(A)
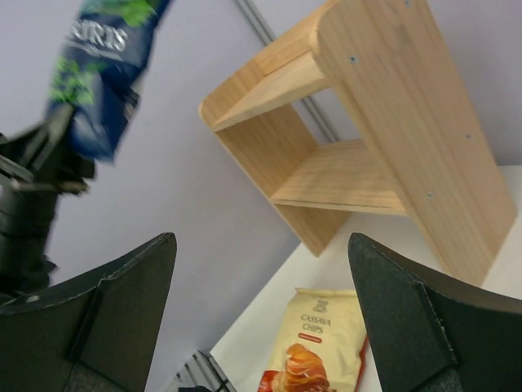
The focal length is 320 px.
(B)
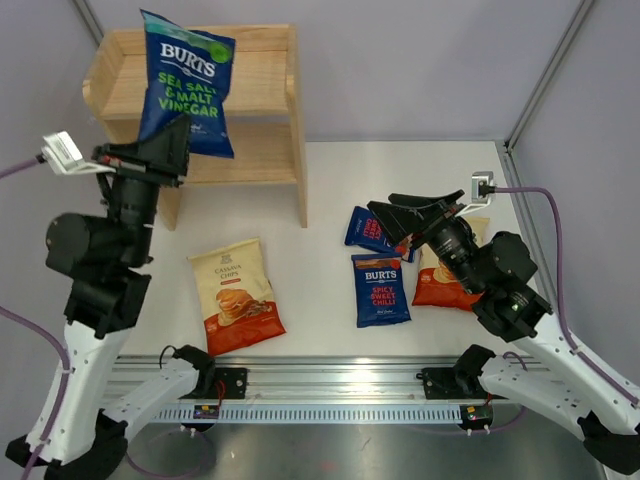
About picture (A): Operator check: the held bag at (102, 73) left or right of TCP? left
